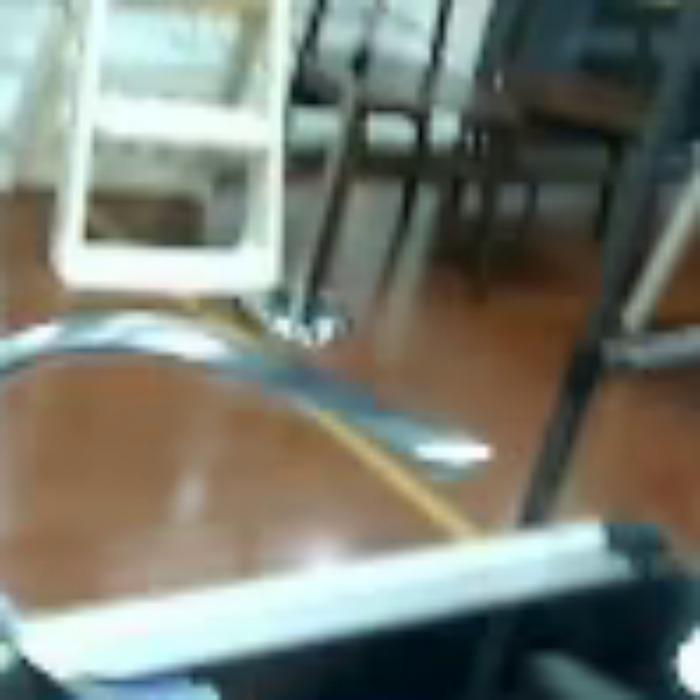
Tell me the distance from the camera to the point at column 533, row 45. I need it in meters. I'd estimate 3.76 m.
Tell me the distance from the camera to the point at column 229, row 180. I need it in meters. I'd estimate 3.60 m.
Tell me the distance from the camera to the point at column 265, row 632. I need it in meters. I'd estimate 1.11 m.
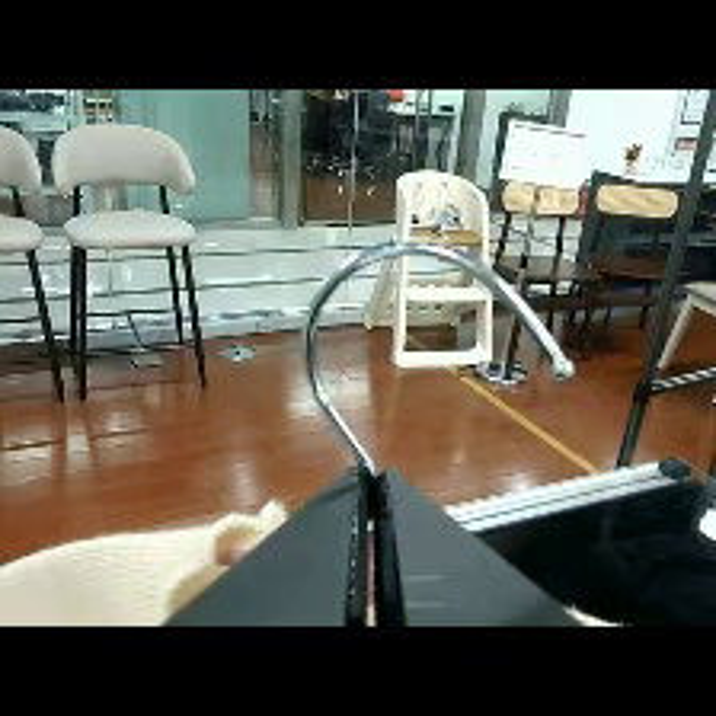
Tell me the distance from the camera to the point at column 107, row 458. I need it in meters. I'd estimate 2.30 m.
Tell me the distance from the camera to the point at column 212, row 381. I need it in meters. I'd estimate 2.86 m.
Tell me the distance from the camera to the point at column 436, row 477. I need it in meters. I'd estimate 2.38 m.
